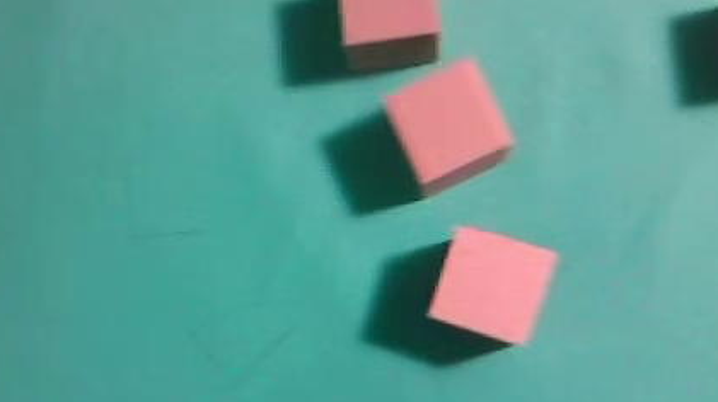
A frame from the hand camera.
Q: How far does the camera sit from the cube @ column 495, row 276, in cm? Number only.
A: 25.4
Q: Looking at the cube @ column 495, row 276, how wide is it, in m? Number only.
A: 0.031
